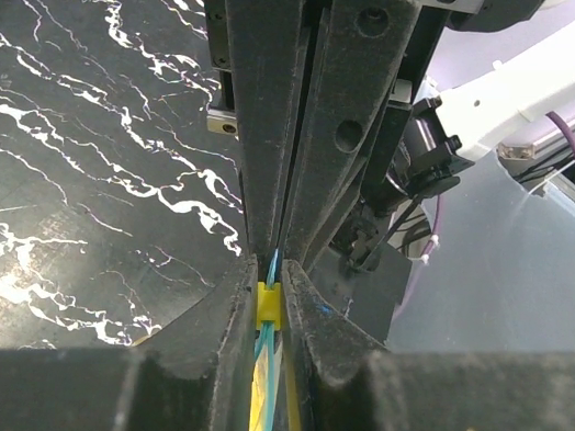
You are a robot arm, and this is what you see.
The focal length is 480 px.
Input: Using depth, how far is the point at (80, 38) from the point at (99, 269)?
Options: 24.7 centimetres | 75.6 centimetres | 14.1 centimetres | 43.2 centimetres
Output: 24.7 centimetres
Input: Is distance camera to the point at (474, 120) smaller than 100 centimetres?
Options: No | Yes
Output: Yes
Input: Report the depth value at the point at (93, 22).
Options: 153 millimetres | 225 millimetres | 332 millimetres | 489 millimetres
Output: 489 millimetres
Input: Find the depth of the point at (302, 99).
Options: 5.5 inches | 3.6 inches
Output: 5.5 inches
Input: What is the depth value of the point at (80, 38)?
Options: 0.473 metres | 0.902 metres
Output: 0.473 metres
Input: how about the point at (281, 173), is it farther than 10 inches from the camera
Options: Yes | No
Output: No
